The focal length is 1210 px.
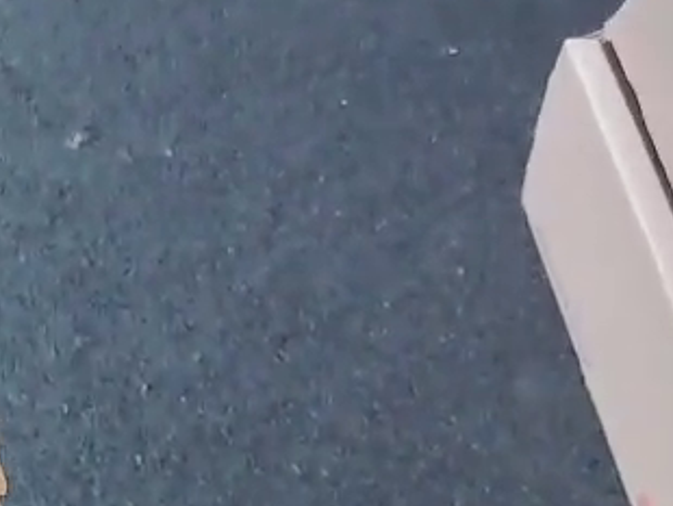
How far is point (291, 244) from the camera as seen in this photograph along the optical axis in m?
0.280

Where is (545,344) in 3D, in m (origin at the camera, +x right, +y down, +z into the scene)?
(0.048, 0.021, 0.272)

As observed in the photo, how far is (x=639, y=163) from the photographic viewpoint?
0.191 meters

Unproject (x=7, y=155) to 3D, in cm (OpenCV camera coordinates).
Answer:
(-8.3, -2.4, 28.8)

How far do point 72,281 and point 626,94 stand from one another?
5.67 inches

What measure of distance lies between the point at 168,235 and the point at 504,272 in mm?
79

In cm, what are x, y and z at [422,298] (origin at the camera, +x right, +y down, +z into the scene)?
(2.0, 1.0, 27.5)

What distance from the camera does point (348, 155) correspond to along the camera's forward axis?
28.6 cm

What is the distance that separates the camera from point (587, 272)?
237mm

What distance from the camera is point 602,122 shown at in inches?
7.67

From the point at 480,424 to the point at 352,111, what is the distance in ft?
0.266

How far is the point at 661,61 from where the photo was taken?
17.6cm

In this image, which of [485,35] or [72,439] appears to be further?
[485,35]

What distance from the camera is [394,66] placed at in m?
0.292

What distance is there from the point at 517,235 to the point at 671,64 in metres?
0.109

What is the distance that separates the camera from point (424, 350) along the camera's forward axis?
0.894 feet

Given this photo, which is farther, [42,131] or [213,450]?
[42,131]

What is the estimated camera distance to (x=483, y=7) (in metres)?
0.296

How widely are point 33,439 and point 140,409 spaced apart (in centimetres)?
2.7

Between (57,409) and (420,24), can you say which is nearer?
(57,409)

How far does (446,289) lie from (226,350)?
0.172ft
